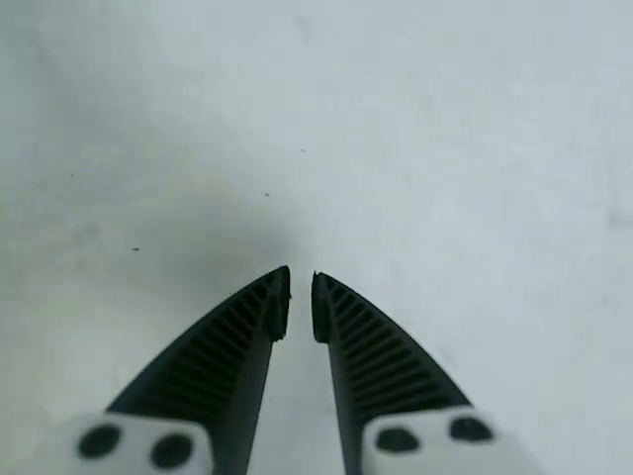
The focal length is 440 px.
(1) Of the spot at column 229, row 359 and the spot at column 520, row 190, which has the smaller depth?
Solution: The spot at column 229, row 359.
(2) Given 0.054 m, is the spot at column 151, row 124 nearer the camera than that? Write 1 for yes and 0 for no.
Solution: 0
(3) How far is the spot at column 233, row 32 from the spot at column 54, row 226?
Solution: 0.081 m.
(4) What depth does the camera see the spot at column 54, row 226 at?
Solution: 0.139 m.
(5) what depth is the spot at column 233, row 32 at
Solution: 0.122 m.
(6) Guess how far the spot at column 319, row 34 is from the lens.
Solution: 0.122 m.
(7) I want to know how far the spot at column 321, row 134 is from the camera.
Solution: 0.132 m.
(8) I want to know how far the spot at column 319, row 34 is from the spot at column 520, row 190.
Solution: 0.076 m.
